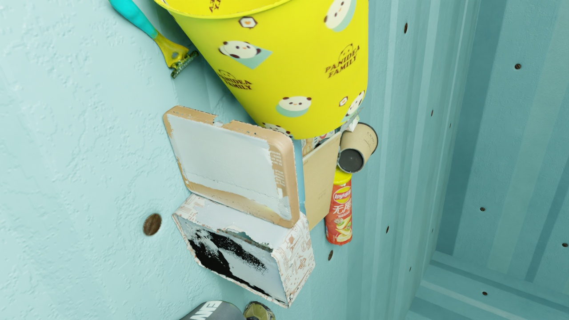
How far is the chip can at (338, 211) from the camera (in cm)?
99.4
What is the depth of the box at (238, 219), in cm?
52.8
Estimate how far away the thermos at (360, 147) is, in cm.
93.3
